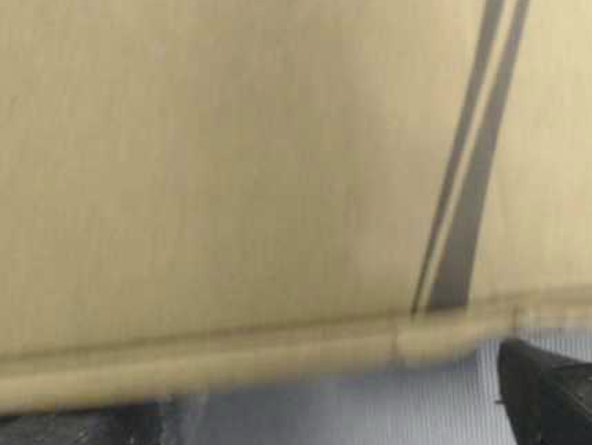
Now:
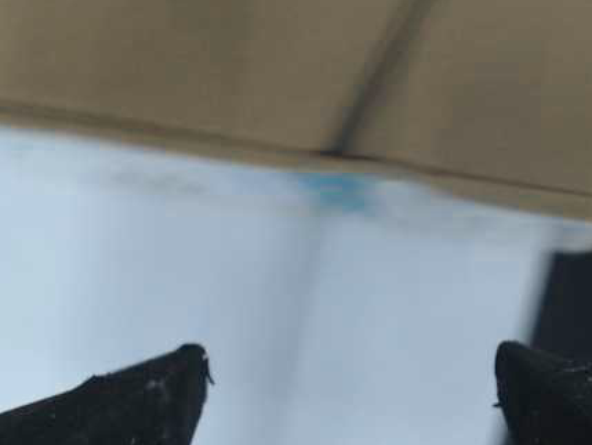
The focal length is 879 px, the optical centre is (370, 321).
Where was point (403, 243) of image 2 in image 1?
out of view
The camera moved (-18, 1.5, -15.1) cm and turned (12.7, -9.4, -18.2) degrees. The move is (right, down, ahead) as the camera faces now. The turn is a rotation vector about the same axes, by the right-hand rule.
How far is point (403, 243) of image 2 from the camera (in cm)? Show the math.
Same point in image 1: out of view, so can't triangulate
Depth ≈ 33.6 cm
